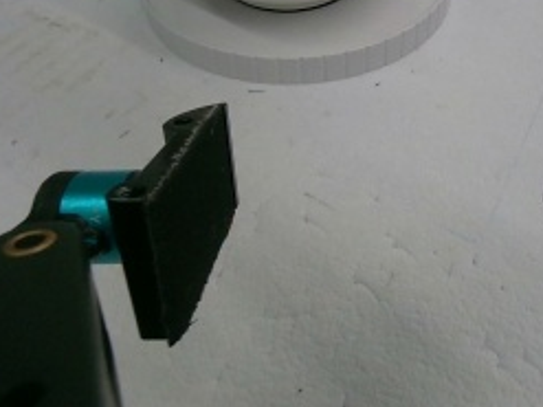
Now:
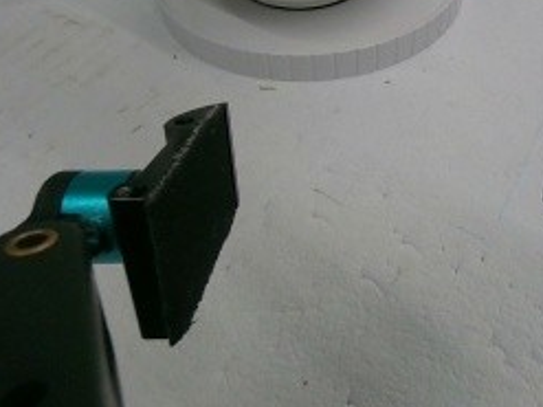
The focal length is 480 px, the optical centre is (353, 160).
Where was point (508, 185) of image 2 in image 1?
[499, 188]
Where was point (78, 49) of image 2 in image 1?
[62, 52]
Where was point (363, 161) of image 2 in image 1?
[354, 165]
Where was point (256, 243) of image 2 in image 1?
[247, 249]
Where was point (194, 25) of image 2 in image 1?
[181, 27]
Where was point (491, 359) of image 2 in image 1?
[484, 362]
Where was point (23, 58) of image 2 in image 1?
[5, 62]
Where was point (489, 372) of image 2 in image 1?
[482, 376]
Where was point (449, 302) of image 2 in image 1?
[442, 306]
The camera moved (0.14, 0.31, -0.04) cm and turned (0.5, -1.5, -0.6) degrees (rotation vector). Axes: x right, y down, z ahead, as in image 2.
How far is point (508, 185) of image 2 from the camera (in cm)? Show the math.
Match in image 1: (499, 188)
Lens distortion: small
Corrected for the turn = (499, 188) rotated by (-0.5, 1.5, 0.6) degrees = (513, 194)
Shift in y = 194 - 185 = 9 px, too small to triangulate
Depth ≈ 18.2 cm
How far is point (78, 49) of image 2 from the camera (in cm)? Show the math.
Match in image 1: (62, 52)
Lens distortion: small
Corrected for the turn = (62, 52) rotated by (-0.5, 1.5, 0.6) degrees = (81, 55)
Shift in y = 55 - 49 = 6 px, too small to triangulate
Depth ≈ 23.5 cm
